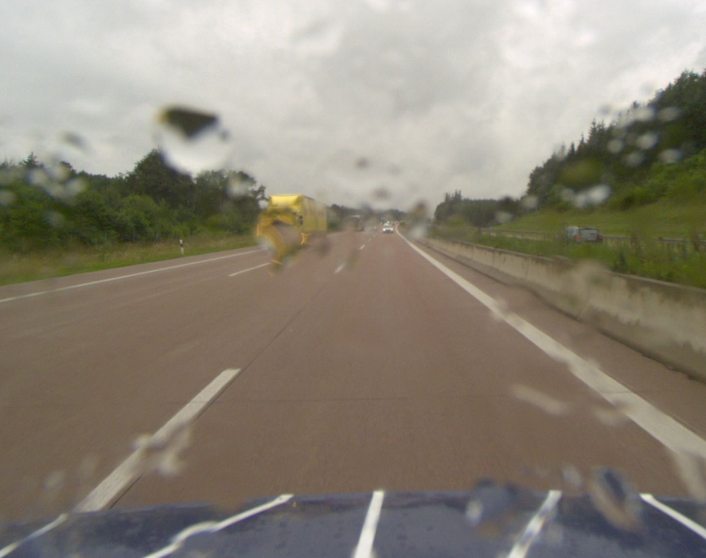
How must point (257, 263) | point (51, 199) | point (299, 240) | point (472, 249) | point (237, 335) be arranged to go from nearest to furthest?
point (237, 335), point (472, 249), point (257, 263), point (299, 240), point (51, 199)

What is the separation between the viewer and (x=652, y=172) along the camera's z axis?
7576 centimetres

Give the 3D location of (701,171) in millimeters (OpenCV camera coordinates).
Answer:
(40819, -12567, 58011)

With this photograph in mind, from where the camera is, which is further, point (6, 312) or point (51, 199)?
point (51, 199)

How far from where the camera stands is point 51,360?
24.1 feet

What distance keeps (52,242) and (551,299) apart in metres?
41.6

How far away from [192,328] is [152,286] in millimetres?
7779

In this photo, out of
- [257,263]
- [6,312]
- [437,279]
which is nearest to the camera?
[6,312]

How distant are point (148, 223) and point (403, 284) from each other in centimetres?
4602

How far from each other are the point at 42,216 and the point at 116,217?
12479mm

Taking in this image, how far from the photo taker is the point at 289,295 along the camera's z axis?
42.4 ft

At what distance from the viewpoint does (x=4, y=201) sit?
39.1 m

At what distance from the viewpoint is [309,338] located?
8.06 m

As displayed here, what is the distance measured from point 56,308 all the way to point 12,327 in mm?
2499

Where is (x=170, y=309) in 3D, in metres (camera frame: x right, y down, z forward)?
(-3.79, 0.60, 11.28)

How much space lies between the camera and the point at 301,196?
38236mm

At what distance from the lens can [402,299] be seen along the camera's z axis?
11614 millimetres

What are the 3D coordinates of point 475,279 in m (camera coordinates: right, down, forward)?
(3.67, -0.04, 15.31)

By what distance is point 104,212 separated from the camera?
47.8 m

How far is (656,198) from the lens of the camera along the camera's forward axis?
63.6 metres

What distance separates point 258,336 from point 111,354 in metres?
2.04

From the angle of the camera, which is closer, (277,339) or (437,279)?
(277,339)

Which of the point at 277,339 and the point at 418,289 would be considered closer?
the point at 277,339
